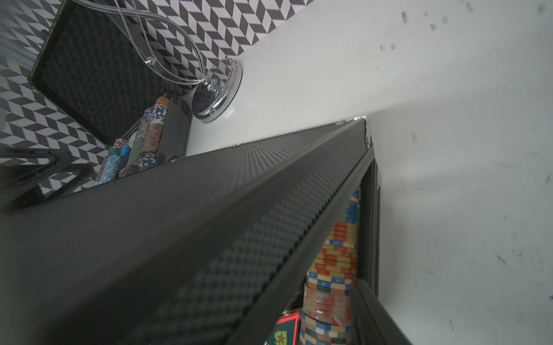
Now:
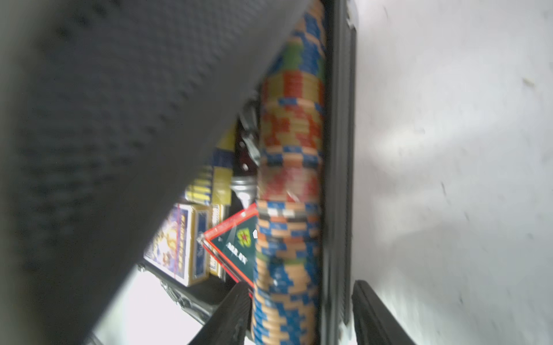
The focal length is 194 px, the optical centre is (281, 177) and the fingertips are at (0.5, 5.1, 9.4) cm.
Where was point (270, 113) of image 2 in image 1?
[323, 249]
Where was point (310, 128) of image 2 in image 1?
[351, 264]
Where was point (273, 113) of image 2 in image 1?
[325, 249]
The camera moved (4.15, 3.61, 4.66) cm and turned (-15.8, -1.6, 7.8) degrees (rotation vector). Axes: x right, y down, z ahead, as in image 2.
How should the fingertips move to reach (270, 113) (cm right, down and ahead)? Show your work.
In image 1: (323, 249)
Lens distortion: small, but non-square pixels can throw off triangulation
Depth: about 9.7 cm
Right of the camera: about -0.5 cm
Down from the camera: about -3.0 cm
Offset = (right, down, depth) - fingertips = (-0.5, -3.0, 9.7) - (0.5, 5.1, 9.4) = (-1.0, -8.1, 0.3) cm
Between the fingers? no
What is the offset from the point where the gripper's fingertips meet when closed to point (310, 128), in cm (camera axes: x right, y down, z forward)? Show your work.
In image 1: (351, 264)
Lens distortion: small, but non-square pixels can throw off triangulation
Depth: about 9.8 cm
Right of the camera: about 1.5 cm
Down from the camera: about -2.3 cm
Offset = (right, down, depth) - fingertips = (1.5, -2.3, 9.8) - (0.5, 5.1, 9.4) = (1.0, -7.4, 0.4) cm
Between the fingers? no
